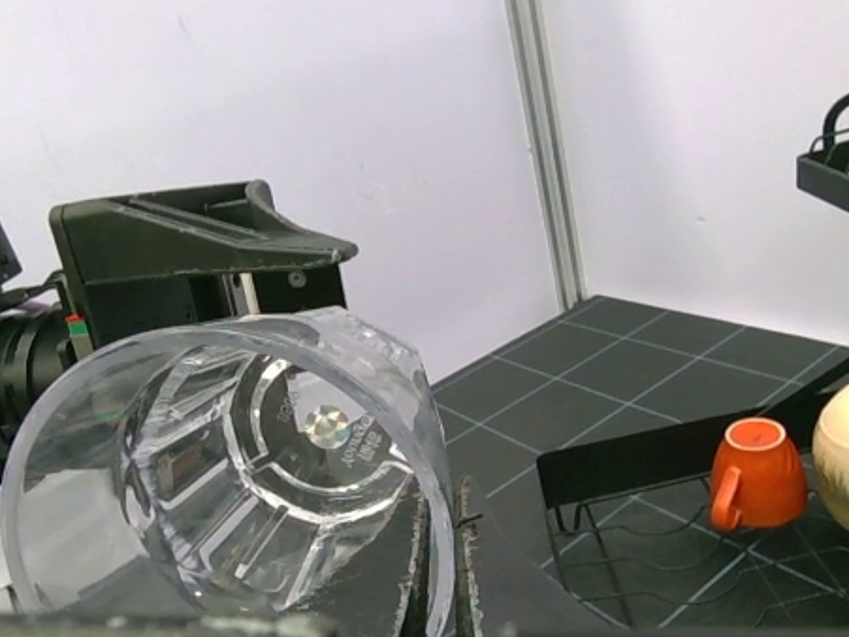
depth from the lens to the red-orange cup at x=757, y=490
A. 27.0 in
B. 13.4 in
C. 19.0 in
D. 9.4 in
C. 19.0 in
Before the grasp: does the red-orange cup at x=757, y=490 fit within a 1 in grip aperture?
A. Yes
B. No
B. No
